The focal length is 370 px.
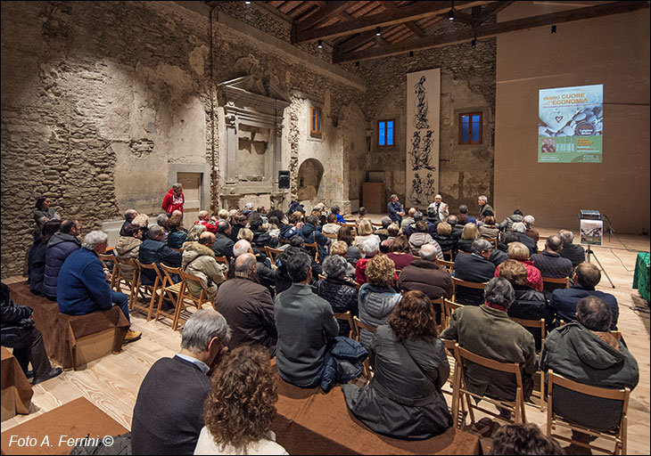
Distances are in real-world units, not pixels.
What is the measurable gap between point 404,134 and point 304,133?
4.31 meters

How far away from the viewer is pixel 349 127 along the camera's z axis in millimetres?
13719

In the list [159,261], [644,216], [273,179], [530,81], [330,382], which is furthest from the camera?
[273,179]

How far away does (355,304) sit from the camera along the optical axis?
2.89 m

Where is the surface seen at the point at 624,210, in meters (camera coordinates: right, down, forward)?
(1.07, -0.06, 1.33)

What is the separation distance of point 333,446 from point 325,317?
69 centimetres

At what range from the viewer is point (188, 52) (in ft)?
26.3

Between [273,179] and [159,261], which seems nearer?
[159,261]

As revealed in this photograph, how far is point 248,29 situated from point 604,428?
10065mm

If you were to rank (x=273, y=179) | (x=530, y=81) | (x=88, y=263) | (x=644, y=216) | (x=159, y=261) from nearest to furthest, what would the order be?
1. (x=644, y=216)
2. (x=530, y=81)
3. (x=88, y=263)
4. (x=159, y=261)
5. (x=273, y=179)

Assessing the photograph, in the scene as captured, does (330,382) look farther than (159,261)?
No

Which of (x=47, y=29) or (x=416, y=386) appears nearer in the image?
(x=416, y=386)

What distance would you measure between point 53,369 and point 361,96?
1359 centimetres

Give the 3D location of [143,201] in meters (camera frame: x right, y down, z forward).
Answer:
(-3.58, -0.52, 7.31)

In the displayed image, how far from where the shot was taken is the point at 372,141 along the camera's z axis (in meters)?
14.7

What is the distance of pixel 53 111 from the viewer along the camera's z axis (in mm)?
5840

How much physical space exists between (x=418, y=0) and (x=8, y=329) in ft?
33.9

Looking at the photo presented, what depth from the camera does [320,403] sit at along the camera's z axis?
2.07 m

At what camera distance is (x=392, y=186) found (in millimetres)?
14406

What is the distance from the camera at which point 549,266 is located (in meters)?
3.71

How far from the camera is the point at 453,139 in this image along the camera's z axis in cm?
1308

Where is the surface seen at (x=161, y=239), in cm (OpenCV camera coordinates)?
(-193, 13, 438)

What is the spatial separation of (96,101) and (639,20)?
738 cm
